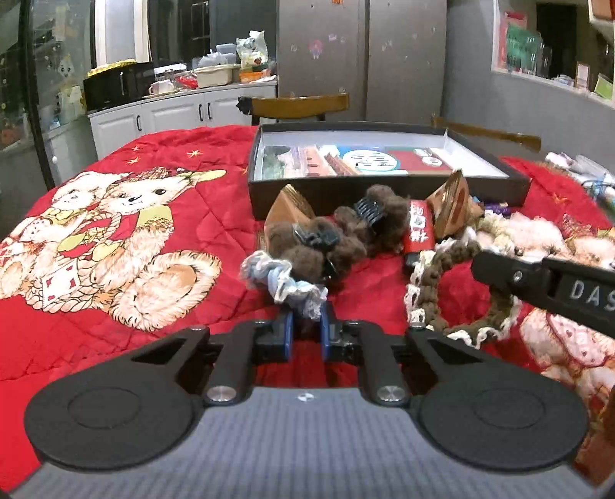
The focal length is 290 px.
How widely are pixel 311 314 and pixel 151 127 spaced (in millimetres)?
2025

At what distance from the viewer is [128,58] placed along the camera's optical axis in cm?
161.9

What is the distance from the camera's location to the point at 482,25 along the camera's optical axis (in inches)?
37.90

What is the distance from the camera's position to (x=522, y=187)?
26.9cm

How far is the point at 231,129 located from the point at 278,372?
0.455 meters

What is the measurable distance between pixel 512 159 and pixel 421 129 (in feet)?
0.634

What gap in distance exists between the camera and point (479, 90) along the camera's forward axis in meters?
1.159

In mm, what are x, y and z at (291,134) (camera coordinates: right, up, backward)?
(-25, 166, -424)

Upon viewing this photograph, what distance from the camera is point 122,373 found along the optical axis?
0.192ft

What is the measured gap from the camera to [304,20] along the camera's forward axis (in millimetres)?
1119

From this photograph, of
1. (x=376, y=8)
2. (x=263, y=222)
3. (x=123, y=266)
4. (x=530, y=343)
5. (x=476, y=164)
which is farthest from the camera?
(x=376, y=8)

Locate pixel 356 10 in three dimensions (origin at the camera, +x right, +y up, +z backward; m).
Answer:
(0.248, 1.180, -1.099)

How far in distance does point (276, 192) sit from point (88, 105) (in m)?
2.195

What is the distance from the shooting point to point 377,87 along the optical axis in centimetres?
135.7

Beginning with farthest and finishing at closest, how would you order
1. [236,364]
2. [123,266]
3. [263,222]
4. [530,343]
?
1. [263,222]
2. [123,266]
3. [530,343]
4. [236,364]

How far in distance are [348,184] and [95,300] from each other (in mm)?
232

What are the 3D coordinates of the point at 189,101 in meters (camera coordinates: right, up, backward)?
(-0.769, 0.914, -1.598)

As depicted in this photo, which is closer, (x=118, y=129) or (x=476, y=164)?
(x=476, y=164)

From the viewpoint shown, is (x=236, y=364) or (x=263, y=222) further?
(x=263, y=222)

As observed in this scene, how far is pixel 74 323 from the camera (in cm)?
15.1

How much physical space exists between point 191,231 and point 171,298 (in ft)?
0.278

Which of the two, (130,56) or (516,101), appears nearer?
(516,101)

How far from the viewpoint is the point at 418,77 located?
133.2cm
